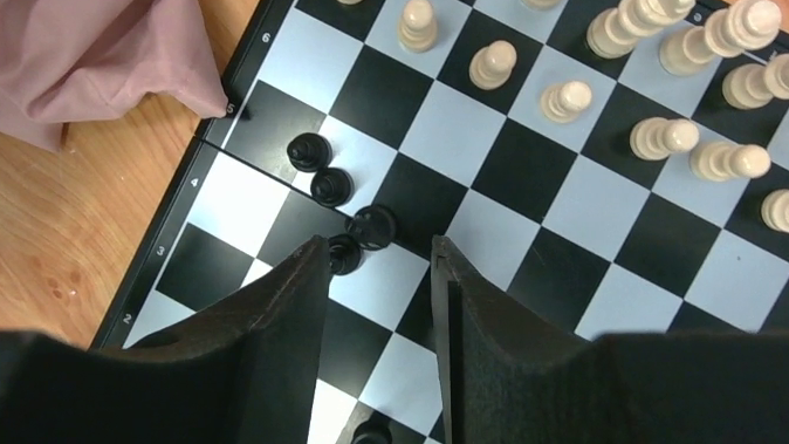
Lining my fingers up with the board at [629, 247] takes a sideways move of 9.6 cm right.
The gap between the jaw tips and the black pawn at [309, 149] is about 5.6 cm.
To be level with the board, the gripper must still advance 2.6 cm.
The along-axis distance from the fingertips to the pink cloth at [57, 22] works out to 6.8 cm.
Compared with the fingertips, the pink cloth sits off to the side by 11.0 cm left.
